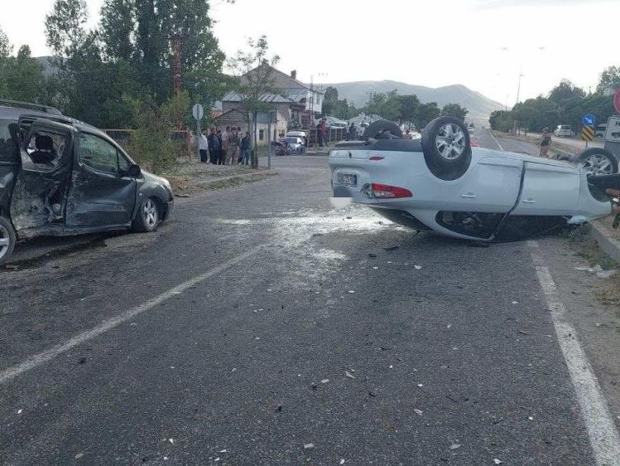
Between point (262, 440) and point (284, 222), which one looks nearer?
point (262, 440)

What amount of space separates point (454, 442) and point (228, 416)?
1293 millimetres

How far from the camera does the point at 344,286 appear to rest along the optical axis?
605 centimetres

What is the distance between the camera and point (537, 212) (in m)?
8.28

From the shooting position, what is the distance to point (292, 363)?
399 cm

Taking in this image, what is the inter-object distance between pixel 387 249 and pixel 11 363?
5.32 m

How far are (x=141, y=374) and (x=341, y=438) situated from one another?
154 centimetres

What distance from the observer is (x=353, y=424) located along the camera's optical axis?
10.4 ft

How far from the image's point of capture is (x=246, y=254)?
24.6 feet

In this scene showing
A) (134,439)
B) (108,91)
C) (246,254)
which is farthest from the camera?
(108,91)

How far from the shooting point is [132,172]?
28.5 ft

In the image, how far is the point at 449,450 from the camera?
2940 millimetres

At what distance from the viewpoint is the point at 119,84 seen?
3948cm

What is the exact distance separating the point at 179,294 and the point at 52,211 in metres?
2.84

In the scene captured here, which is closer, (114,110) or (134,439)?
(134,439)

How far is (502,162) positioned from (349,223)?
10.5 ft

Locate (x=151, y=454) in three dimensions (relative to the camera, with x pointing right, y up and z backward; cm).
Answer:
(-84, -116, -282)

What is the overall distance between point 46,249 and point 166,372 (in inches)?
190

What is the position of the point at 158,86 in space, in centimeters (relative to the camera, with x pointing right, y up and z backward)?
(-1145, 1103, -4050)

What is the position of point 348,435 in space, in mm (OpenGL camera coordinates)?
(217, -1137, -3057)

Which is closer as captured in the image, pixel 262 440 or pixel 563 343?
pixel 262 440

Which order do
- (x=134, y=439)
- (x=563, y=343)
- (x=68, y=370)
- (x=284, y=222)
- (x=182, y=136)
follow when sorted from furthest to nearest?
(x=182, y=136) > (x=284, y=222) > (x=563, y=343) > (x=68, y=370) > (x=134, y=439)

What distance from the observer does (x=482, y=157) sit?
305 inches
